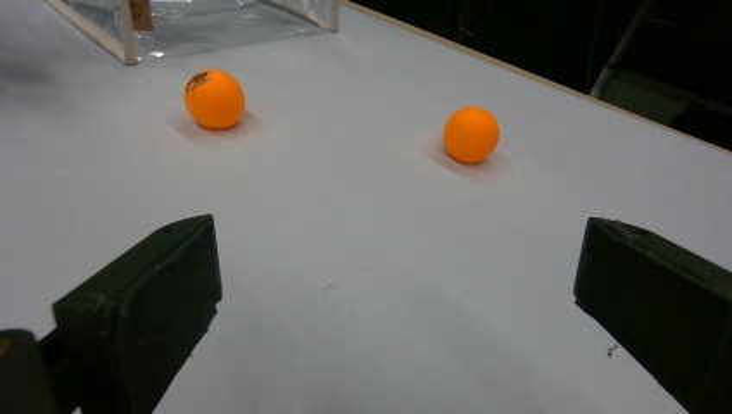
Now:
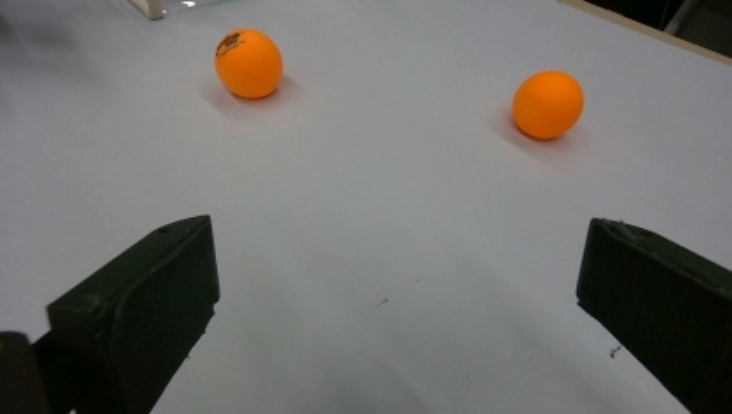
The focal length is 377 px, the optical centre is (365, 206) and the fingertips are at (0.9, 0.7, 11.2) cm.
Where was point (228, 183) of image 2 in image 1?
[194, 197]
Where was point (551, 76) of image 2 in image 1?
[472, 111]
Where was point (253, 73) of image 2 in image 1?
[219, 106]
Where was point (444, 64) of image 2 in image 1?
[386, 105]
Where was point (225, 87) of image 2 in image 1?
[192, 118]
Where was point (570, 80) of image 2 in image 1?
[487, 114]
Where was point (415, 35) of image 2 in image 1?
[361, 82]
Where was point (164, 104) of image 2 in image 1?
[135, 132]
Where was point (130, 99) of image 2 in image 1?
[103, 127]
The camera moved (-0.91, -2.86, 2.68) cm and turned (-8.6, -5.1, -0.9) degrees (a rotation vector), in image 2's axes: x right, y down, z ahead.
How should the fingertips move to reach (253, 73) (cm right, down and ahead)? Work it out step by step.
In image 1: (219, 106)
Lens distortion: small
With the camera's turn undone = (219, 106) rotated by (8.6, 5.1, 0.9) degrees = (252, 44)
Disparity in y = 44 - 73 = -29 px
Pixels from centre = 44 - 206 = -162 px
Depth = (focal length × move down - pixels from centre × move ahead) / disparity = (377 × (-2.86) - (-162) × 2.68) / (-29) = (-1078.22 - (-434.16)) / (-29) = -644.06 / (-29) = 22.2 cm
Right of the camera = (x - centre x) × depth / focal length = (253 - 365) × 22.2 / 377 = -6.6 cm
Down from the camera = (y - centre y) × depth / focal length = (73 - 206) × 22.2 / 377 = -7.8 cm
Offset = (right, down, depth) - fingertips = (-6.6, -7.8, 22.2) - (0.9, 0.7, 11.2) = (-7.5, -8.5, 11.0) cm
Between the fingers? no
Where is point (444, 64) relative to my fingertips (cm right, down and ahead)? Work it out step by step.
In image 1: (386, 105)
Lens distortion: small
With the camera's turn undone = (386, 105) rotated by (8.6, 5.1, 0.9) degrees = (424, 41)
Disparity in y = 41 - 64 = -23 px
Pixels from centre = 41 - 206 = -165 px
Depth = (focal length × move down - pixels from centre × move ahead) / disparity = (377 × (-2.86) - (-165) × 2.68) / (-23) = (-1078.22 - (-442.2)) / (-23) = -636.02 / (-23) = 27.7 cm
Right of the camera = (x - centre x) × depth / focal length = (444 - 365) × 27.7 / 377 = 5.8 cm
Down from the camera = (y - centre y) × depth / focal length = (64 - 206) × 27.7 / 377 = -10.4 cm
Offset = (right, down, depth) - fingertips = (5.8, -10.4, 27.7) - (0.9, 0.7, 11.2) = (4.9, -11.1, 16.5) cm
Between the fingers? no
